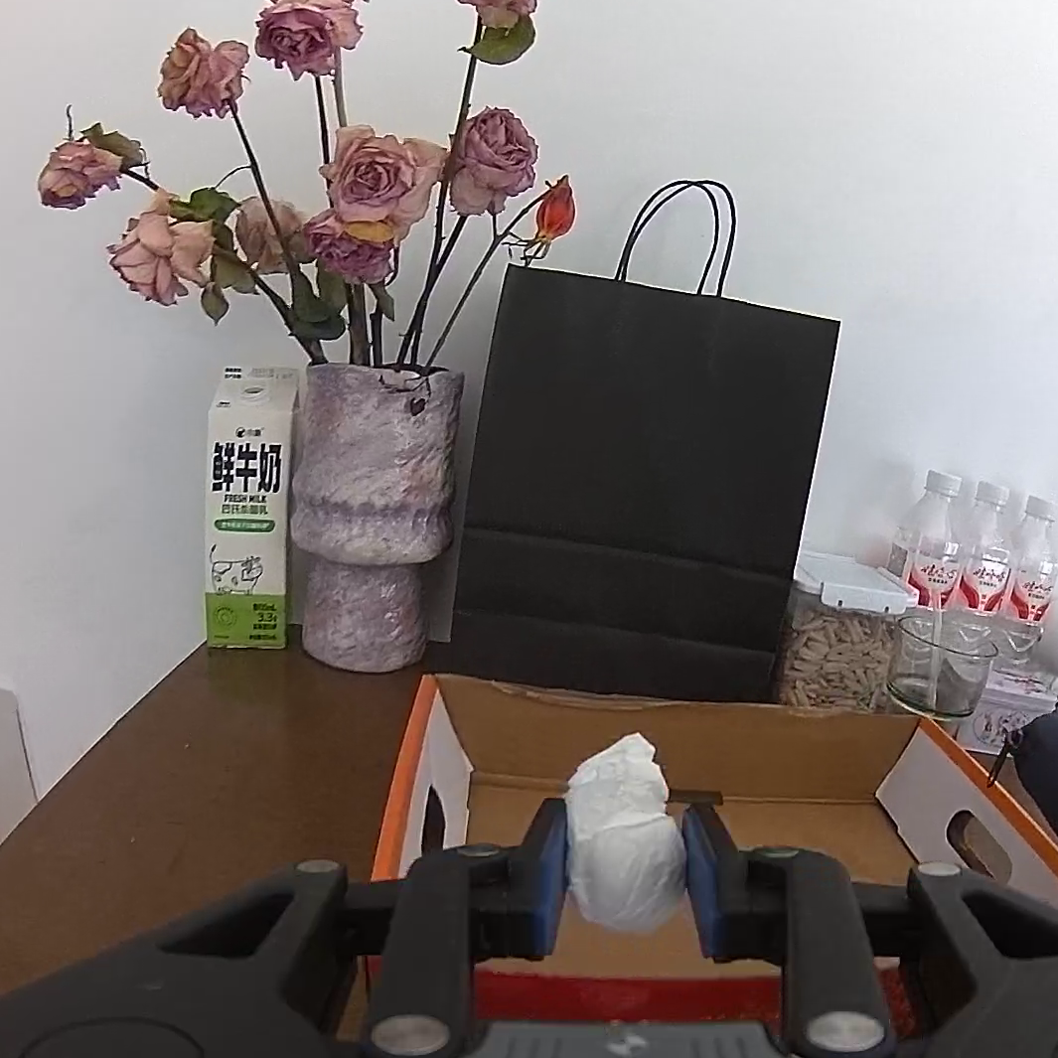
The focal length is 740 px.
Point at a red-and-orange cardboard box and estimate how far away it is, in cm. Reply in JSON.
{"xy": [845, 766], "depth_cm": 48.6}
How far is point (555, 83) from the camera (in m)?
0.52
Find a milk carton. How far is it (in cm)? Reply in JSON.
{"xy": [249, 537], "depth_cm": 54.5}
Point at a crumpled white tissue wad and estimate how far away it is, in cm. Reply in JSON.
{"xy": [624, 845], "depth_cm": 13.1}
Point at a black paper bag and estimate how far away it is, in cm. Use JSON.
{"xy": [647, 488], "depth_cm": 54.6}
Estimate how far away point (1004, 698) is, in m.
0.60
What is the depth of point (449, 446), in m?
0.55
